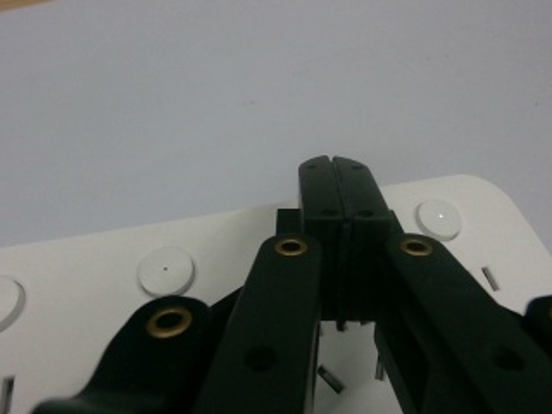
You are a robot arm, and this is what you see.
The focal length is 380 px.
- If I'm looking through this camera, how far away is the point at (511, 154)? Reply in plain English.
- The depth of the point at (511, 154) is 182 millimeters.
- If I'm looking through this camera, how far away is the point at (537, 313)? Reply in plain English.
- The depth of the point at (537, 313) is 57 millimeters.
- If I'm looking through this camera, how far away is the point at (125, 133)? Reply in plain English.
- The depth of the point at (125, 133) is 178 millimeters.
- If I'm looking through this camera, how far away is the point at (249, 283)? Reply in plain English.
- The depth of the point at (249, 283) is 65 millimeters.
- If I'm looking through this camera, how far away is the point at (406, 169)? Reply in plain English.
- The depth of the point at (406, 169) is 173 millimeters.
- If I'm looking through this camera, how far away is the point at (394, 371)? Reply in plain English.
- The depth of the point at (394, 371) is 71 millimeters.
